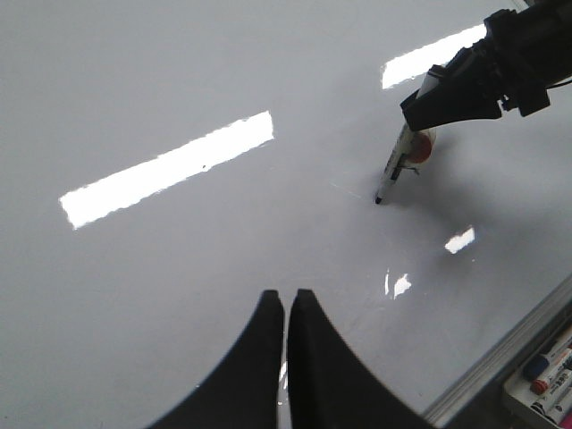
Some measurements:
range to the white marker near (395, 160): 40.3 cm
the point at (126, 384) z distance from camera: 29.9 cm
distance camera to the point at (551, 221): 49.2 cm
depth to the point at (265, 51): 45.1 cm
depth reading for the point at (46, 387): 28.5 cm
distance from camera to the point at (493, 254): 44.6 cm
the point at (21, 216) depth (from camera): 31.8 cm
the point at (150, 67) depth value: 40.0 cm
